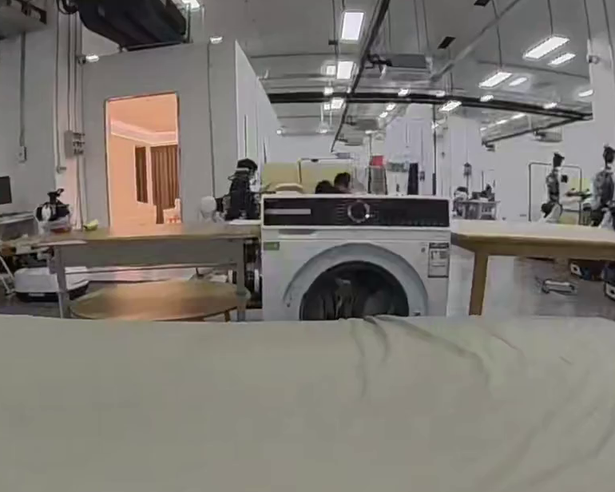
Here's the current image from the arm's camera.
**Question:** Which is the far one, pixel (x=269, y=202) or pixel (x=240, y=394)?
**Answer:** pixel (x=269, y=202)

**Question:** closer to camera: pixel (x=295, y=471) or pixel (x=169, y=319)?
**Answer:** pixel (x=295, y=471)

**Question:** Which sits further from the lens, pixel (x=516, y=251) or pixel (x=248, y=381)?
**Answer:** pixel (x=516, y=251)

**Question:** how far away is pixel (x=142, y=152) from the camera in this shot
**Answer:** about 692 centimetres

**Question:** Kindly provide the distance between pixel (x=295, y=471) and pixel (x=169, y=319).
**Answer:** about 122 centimetres

